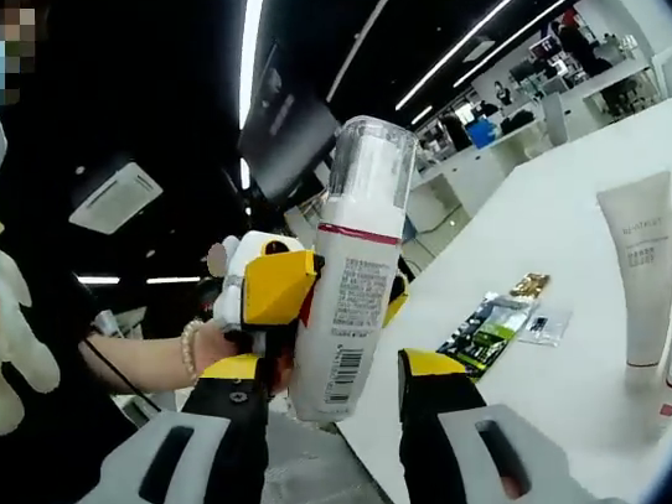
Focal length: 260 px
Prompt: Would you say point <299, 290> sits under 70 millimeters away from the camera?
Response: No

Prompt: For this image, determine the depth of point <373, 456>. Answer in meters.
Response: 0.256 meters

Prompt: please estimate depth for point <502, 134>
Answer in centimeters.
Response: 206.2 centimeters

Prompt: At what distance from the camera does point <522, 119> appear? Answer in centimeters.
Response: 177.2 centimeters

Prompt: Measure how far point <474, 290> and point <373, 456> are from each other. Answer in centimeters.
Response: 35.1 centimeters

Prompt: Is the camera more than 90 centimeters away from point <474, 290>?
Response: No

